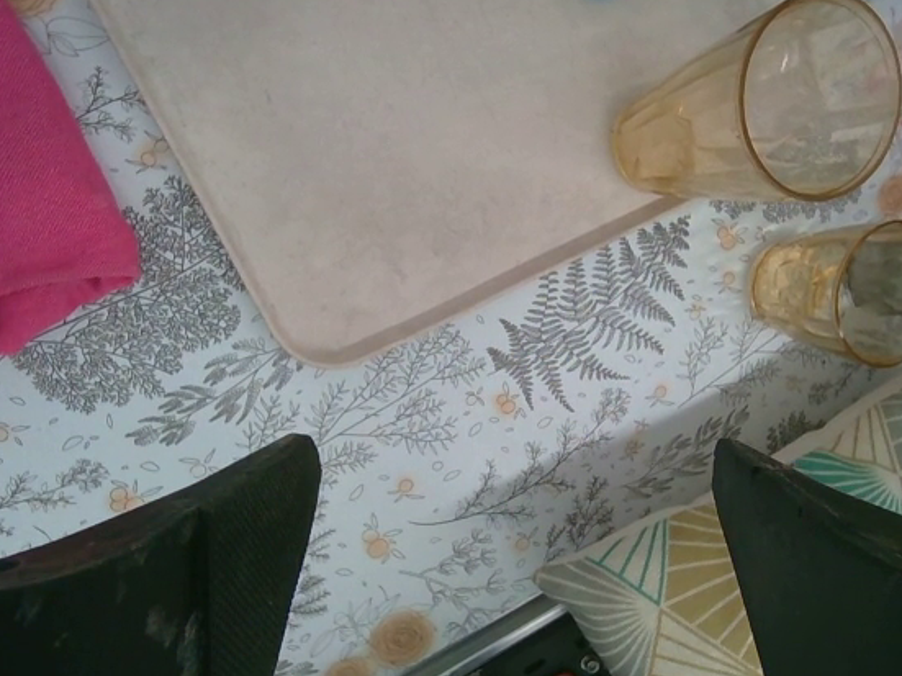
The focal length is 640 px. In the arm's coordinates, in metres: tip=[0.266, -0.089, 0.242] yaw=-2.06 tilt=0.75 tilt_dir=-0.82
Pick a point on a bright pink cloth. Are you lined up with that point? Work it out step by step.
Bright pink cloth: at (48, 205)
Going straight down, the gripper lands at: (403, 341)
Error right in the picture ≈ -0.157 m
Error up in the picture ≈ 0.070 m
Picture right, in the arm's axes = (cos(yaw), sin(yaw)) = (cos(-2.06), sin(-2.06)) = (-0.470, -0.883)
Picture up, in the arm's axes = (-sin(yaw), cos(yaw)) = (0.883, -0.470)
Move = error right × picture right + error up × picture up = -0.157 × (-0.470, -0.883) + 0.070 × (0.883, -0.470) = (0.136, 0.106) m
Target = tip + move = (0.266, -0.089) + (0.136, 0.106) = (0.402, 0.017) m
Distance to move = √(0.136² + 0.106²) = 0.172 m
Lined up (within 0.02 m)? 0.172 ≥ 0.02, so no
